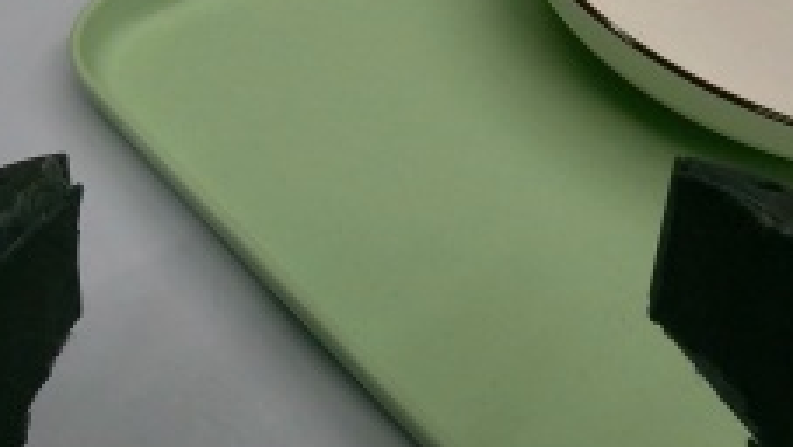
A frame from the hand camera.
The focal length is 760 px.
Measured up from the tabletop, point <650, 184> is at 0.0 cm.
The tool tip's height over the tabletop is 7.3 cm.
